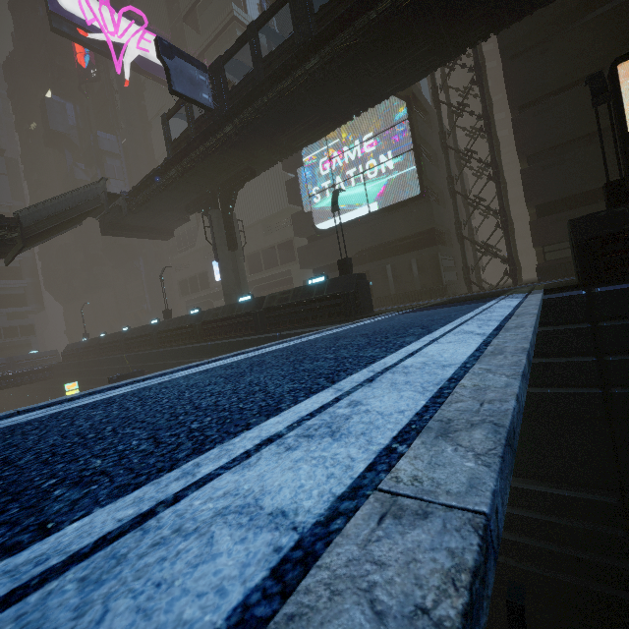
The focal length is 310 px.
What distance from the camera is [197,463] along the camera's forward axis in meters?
1.29

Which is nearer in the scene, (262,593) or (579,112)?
(262,593)

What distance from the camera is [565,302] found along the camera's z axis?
9070 mm

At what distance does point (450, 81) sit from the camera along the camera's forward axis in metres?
58.8

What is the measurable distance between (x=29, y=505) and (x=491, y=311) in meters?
6.21

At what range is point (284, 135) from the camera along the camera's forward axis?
18.4 metres

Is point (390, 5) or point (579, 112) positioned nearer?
point (390, 5)

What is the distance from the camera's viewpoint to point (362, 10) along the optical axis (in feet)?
40.2

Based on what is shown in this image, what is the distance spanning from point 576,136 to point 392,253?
12069 mm

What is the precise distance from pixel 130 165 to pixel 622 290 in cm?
6443

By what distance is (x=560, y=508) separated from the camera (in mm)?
9680

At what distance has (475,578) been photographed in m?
0.57

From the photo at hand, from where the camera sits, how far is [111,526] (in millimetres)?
946

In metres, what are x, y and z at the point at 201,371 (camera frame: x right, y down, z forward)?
(-1.53, 0.78, 4.27)

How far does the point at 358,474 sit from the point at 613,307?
35.7ft

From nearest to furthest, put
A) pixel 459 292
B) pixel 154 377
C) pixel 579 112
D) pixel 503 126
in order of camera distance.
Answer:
pixel 154 377
pixel 579 112
pixel 459 292
pixel 503 126

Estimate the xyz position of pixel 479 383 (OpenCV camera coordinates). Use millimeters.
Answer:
(839, 353, 1604)

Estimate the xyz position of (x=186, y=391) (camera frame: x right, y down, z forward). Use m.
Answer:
(-1.22, 0.73, 2.99)

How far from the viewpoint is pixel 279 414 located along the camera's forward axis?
5.78 ft

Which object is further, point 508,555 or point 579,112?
point 579,112

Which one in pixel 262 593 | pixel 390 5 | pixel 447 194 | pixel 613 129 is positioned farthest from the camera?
pixel 447 194

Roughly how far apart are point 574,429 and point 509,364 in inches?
415

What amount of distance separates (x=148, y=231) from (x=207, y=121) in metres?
14.9
